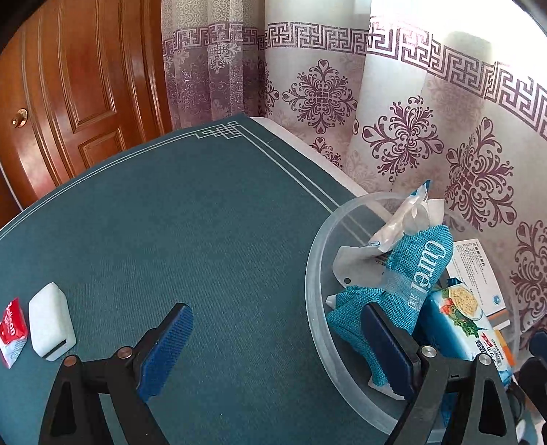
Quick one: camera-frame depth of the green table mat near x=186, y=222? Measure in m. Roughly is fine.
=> About 0.22 metres from the camera.
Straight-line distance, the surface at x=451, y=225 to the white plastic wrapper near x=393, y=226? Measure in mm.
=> That's roughly 103 millimetres.
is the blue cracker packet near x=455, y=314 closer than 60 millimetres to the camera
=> No
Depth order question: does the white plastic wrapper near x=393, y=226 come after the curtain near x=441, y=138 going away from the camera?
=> No
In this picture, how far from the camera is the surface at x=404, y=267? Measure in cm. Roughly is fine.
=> 11 centimetres.
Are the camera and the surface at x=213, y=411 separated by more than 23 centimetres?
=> No
